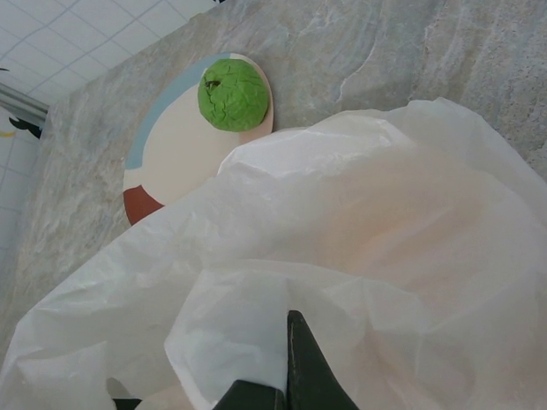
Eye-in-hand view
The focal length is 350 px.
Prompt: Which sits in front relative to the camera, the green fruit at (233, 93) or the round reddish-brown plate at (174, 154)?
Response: The green fruit.

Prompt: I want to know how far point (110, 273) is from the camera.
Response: 217 millimeters.

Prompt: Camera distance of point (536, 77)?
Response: 233 millimeters.

